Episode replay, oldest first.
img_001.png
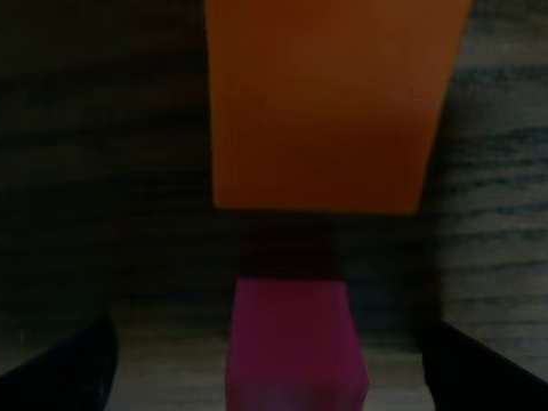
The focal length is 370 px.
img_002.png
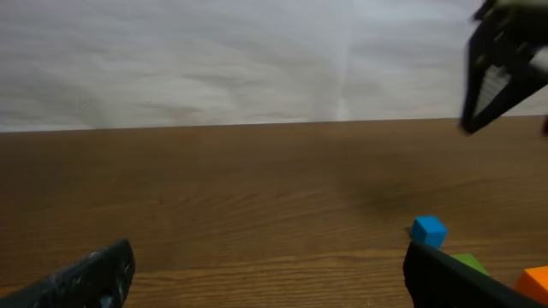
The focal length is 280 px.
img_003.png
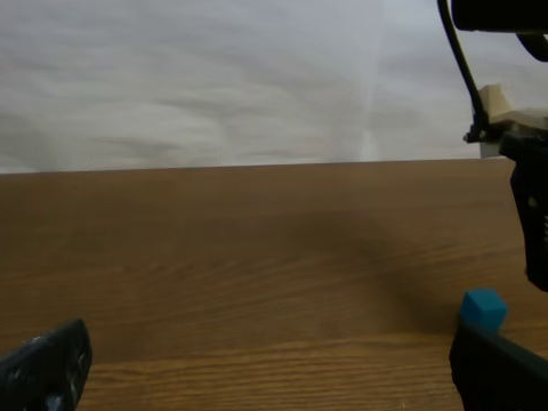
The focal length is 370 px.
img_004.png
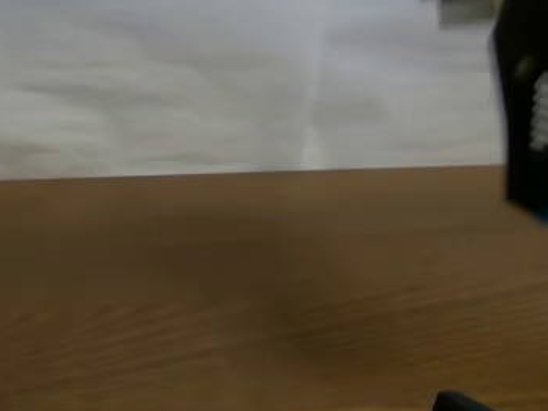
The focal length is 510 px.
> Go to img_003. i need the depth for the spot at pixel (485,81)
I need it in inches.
25.0 inches.
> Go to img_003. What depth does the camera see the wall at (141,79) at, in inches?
21.6 inches.
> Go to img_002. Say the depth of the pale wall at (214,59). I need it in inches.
22.2 inches.
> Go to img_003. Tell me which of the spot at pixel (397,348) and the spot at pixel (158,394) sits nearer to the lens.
The spot at pixel (158,394).
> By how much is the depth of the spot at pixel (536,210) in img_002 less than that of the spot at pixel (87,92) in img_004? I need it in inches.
6.6 inches.
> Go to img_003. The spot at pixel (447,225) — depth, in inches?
19.2 inches.
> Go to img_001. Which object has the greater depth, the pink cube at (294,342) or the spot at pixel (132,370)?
The spot at pixel (132,370).
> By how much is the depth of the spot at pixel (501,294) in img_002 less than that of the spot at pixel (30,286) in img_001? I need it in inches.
1.0 inches.
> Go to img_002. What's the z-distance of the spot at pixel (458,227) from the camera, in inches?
14.2 inches.
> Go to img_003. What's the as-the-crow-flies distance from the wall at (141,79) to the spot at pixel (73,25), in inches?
4.2 inches.
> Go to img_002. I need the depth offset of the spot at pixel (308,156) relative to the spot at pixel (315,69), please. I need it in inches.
-3.2 inches.
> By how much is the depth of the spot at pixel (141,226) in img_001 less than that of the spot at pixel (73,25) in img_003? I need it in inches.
16.6 inches.
